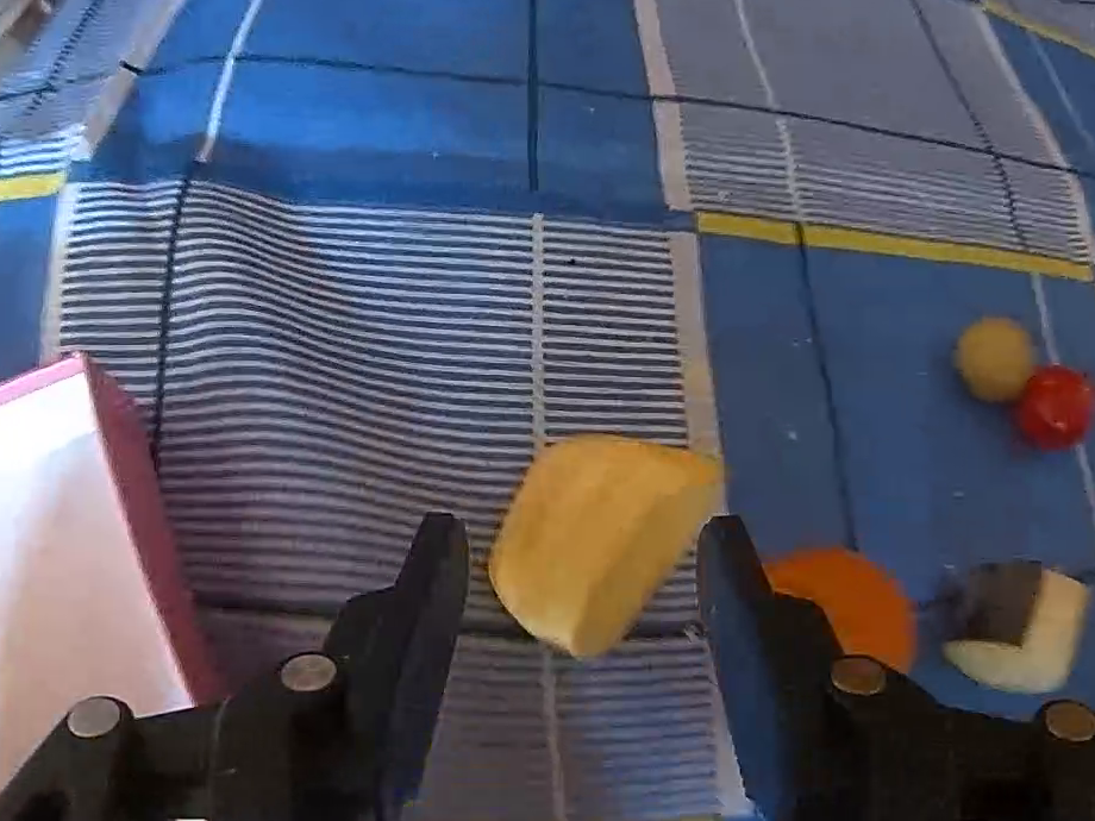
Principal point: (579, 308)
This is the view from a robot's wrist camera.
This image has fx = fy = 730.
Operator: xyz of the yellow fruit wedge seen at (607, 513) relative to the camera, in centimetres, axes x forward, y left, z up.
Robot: [13.5, -0.6, -3.2]
